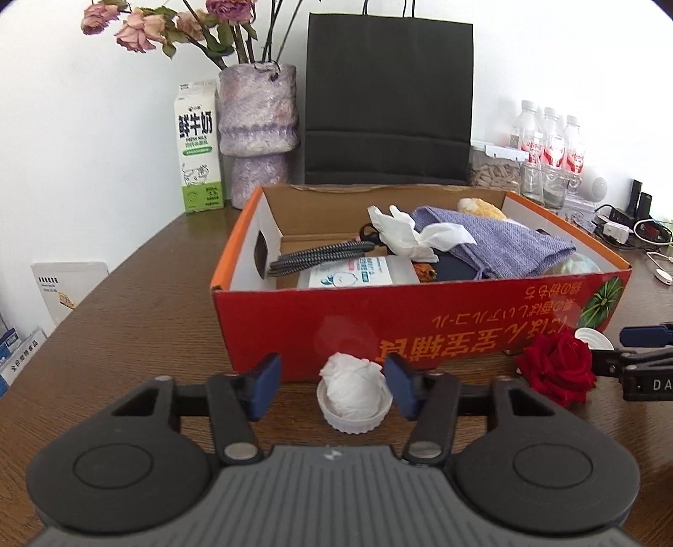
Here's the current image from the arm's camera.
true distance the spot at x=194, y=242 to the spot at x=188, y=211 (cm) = 15.5
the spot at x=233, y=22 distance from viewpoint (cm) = 29.9
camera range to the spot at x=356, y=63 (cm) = 38.1
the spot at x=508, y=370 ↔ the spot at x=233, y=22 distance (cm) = 49.8
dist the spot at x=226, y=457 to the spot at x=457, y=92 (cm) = 49.9
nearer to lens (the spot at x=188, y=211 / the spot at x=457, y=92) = spot at x=457, y=92
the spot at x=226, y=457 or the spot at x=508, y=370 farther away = spot at x=508, y=370
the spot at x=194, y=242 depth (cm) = 39.0
